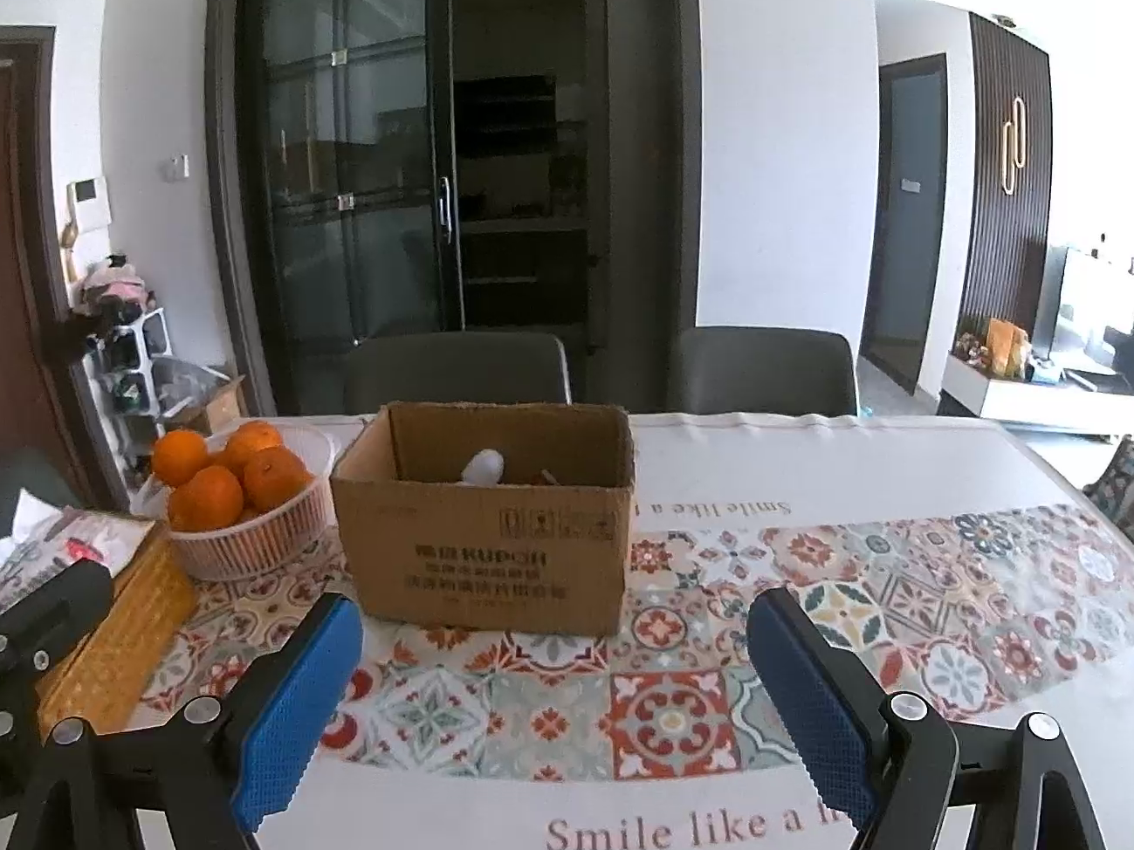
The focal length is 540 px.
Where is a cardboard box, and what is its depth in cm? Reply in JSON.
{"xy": [522, 554], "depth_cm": 40.0}
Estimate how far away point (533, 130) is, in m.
2.436
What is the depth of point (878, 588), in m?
0.466
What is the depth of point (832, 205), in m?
1.373
